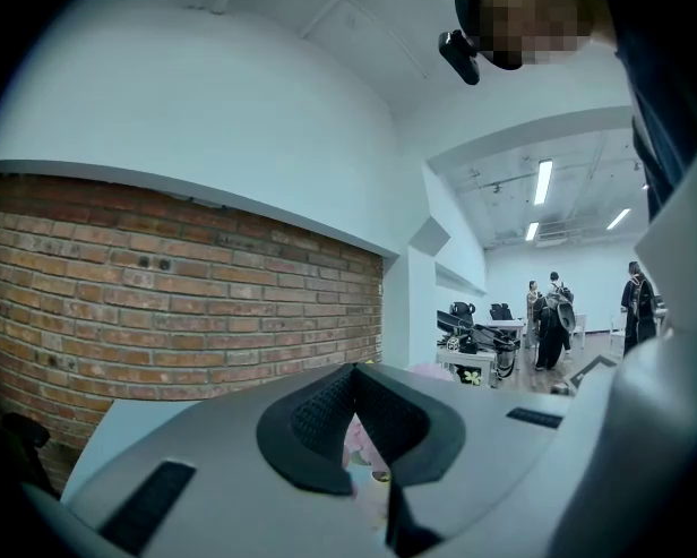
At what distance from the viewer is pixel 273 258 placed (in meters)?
0.64

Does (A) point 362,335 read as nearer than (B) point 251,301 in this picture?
No

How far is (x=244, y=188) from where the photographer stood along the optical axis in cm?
45.3

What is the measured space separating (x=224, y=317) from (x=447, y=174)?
10.072 ft

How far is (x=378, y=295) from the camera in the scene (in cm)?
104.2

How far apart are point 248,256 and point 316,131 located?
650 mm

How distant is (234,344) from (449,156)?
1.66 m

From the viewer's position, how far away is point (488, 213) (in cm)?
283.1

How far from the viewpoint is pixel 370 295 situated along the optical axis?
0.99m

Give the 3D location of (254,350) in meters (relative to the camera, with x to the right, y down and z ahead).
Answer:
(-0.343, 0.259, 0.551)

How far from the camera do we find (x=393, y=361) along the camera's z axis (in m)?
0.94

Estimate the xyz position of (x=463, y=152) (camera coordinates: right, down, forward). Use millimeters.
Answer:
(812, -905, 910)

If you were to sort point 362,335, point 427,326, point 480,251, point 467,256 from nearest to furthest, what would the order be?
point 362,335
point 427,326
point 467,256
point 480,251

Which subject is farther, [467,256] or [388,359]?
[467,256]

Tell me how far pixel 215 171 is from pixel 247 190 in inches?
4.61

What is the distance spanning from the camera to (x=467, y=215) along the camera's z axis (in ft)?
9.95

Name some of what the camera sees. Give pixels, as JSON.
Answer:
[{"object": "pink blooms", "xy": [356, 445]}]

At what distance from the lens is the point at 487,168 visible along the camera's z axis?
183.2 centimetres
